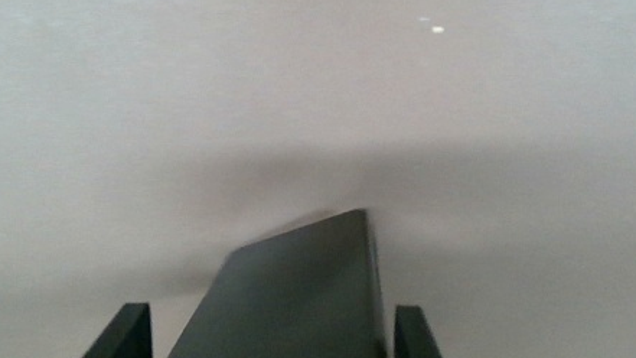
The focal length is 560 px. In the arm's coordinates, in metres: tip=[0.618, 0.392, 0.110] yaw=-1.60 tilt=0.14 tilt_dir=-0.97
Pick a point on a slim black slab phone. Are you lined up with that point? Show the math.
Slim black slab phone: at (281, 337)
Spot straight below the gripper: (266, 263)
Gap right in the picture ≈ 0.002 m
Gap up in the picture ≈ -0.009 m
Picture right, in the arm's axes = (cos(yaw), sin(yaw)) = (cos(-1.60), sin(-1.60)) = (-0.029, -1.000)
Picture up, in the arm's axes = (-sin(yaw), cos(yaw)) = (1.000, -0.029)
Move = gap right * picture right + gap up * picture up = 0.002 * (-0.029, -1.000) + (-0.009) * (1.000, -0.029) = (-0.009, -0.002) m
New position = tip + move = (0.618, 0.392) + (-0.009, -0.002) = (0.609, 0.390) m
Distance to move = sqrt((-0.009)^2 + (-0.002)^2) = 0.009 m
Lined up (within 0.02 m)? 0.009 < 0.02, so yes
